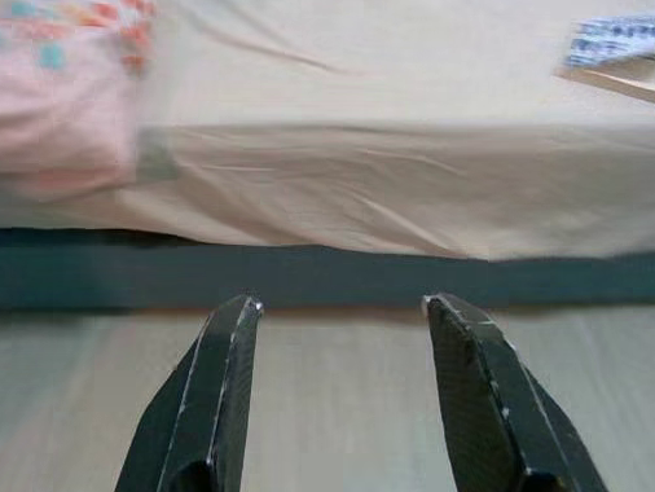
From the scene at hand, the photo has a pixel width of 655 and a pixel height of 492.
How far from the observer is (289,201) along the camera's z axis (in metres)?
0.76

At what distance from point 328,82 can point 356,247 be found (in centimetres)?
25.0

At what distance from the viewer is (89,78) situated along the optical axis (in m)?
0.61

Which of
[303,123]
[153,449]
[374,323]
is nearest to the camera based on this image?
[153,449]

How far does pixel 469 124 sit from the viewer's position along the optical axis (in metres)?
0.71

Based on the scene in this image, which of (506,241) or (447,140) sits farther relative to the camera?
(506,241)

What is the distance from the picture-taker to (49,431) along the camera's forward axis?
2.845 feet

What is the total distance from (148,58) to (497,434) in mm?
802

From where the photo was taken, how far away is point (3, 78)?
56.7 cm

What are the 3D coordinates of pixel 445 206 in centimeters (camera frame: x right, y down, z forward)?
(17.1, -5.8, 77.9)

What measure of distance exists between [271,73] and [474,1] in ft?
1.32

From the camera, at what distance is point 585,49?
0.80m

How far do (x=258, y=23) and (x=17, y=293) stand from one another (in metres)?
0.64

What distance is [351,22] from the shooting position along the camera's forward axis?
841mm

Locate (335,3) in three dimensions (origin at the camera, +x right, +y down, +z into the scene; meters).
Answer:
(0.014, -0.407, 0.877)

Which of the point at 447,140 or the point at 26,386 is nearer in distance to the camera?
the point at 447,140

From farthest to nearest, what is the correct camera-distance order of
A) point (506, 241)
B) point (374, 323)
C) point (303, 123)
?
point (374, 323)
point (506, 241)
point (303, 123)

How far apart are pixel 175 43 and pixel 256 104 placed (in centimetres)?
19.6

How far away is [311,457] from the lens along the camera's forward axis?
33.83 inches

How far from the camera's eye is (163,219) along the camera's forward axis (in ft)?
2.53

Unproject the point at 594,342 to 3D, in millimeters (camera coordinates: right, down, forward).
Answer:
(498, 179, 1021)

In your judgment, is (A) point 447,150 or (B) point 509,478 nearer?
(B) point 509,478

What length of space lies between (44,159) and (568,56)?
2.417 feet
